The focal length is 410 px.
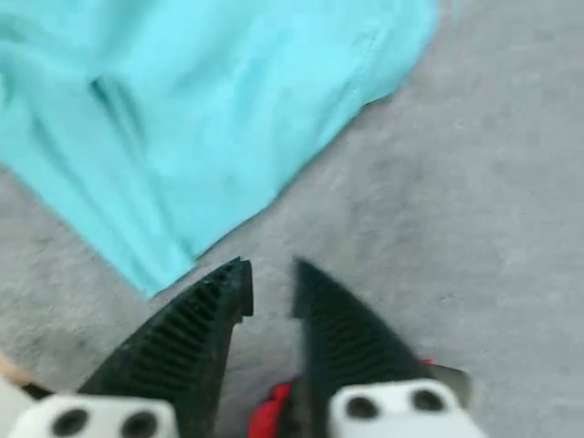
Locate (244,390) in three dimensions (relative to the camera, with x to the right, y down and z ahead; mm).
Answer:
(-25, 105, 246)

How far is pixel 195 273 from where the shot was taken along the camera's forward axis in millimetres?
222

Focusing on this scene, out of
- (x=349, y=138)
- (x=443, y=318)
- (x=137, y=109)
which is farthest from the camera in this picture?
(x=443, y=318)

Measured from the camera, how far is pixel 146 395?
0.256 feet

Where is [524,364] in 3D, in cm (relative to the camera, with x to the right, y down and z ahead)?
(19.0, 12.1, 33.2)

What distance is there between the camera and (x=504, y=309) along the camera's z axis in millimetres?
312

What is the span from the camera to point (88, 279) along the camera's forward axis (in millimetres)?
204

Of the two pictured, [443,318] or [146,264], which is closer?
[146,264]

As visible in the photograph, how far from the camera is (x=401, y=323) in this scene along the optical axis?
0.28 metres

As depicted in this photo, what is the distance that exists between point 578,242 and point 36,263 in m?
0.37

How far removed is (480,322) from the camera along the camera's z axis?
307mm

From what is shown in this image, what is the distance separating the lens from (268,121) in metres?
0.22

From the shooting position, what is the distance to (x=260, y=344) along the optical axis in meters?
0.24

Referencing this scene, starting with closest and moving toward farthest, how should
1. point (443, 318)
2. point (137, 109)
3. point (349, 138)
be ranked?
point (137, 109)
point (349, 138)
point (443, 318)

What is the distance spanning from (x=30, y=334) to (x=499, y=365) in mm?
320

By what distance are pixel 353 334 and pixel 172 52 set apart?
160mm

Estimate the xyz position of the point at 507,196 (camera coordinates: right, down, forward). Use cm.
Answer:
(15.3, -1.2, 28.9)

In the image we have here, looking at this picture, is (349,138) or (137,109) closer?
(137,109)

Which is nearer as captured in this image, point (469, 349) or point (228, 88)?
point (228, 88)

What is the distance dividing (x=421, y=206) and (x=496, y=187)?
62 mm

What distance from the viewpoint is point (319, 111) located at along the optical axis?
227 millimetres

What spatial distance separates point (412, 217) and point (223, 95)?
14.0cm

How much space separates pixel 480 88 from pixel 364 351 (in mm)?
229
